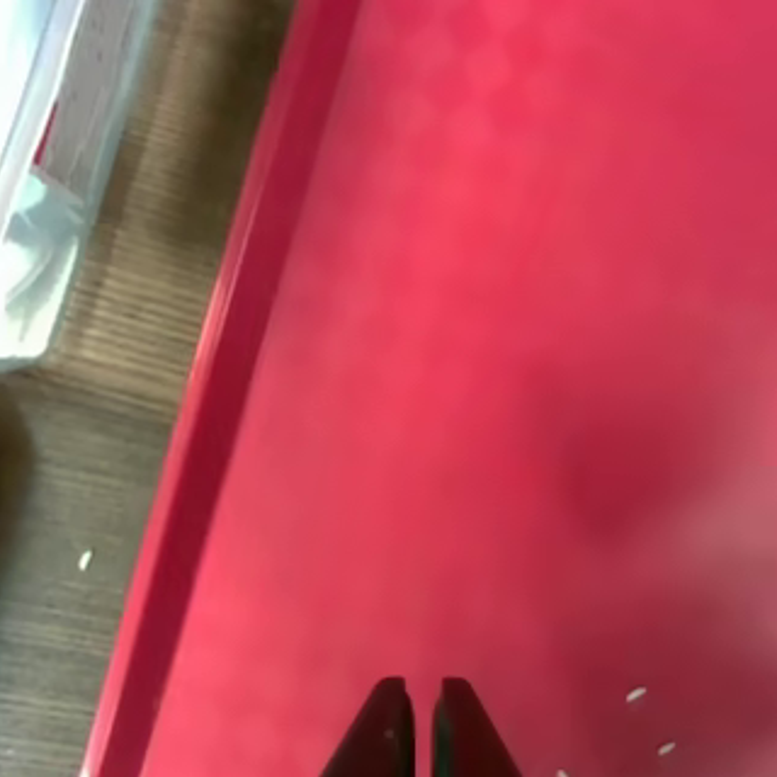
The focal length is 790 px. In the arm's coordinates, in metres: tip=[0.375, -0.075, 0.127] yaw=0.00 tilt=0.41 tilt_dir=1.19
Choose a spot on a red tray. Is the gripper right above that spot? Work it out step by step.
Red tray: pixel (698, 355)
Going straight down, the gripper lands at: (351, 520)
Gap right in the image ~ 0.106 m
Gap up in the image ~ 0.049 m
Image right, in the arm's axes = (cos(yaw), sin(yaw)) = (cos(0.00), sin(0.00)) = (1.000, 0.000)
Image up, in the arm's axes = (-sin(yaw), cos(yaw)) = (0.000, 1.000)
Move = gap right * image right + gap up * image up = 0.106 * (1.000, 0.000) + 0.049 * (0.000, 1.000) = (0.106, 0.049) m
Target = tip + move = (0.375, -0.075) + (0.106, 0.049) = (0.481, -0.026) m
Distance to move = sqrt(0.106**2 + 0.049**2) = 0.117 m
Lined up (within 0.02 m)? 0.117 >= 0.02, so no
